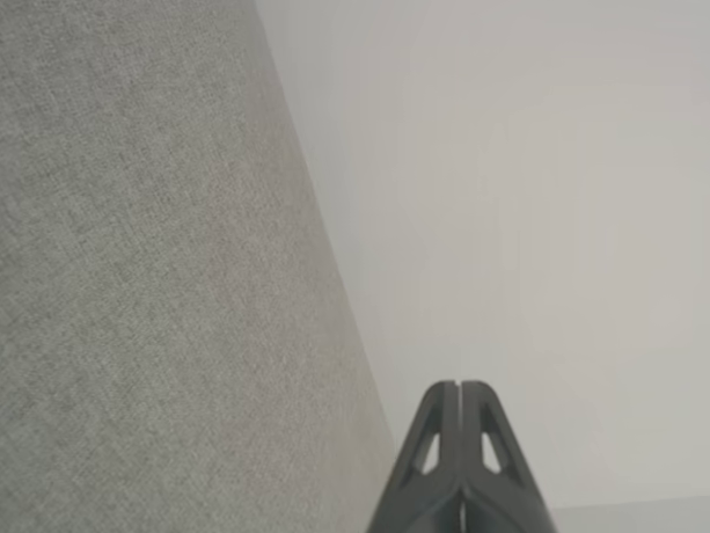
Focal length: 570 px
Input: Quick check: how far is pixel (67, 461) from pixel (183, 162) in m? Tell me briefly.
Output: It comes to 0.130 m.
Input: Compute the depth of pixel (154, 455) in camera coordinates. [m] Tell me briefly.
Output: Estimated at 0.218 m.
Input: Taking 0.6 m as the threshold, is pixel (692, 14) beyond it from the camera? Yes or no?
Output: No.
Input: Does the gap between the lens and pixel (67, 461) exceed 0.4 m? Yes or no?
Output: No.
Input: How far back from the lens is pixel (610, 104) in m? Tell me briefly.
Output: Roughly 0.471 m.
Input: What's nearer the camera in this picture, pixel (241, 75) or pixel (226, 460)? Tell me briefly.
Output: Looks like pixel (226, 460).
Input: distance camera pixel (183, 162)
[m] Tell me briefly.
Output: Around 0.264 m.
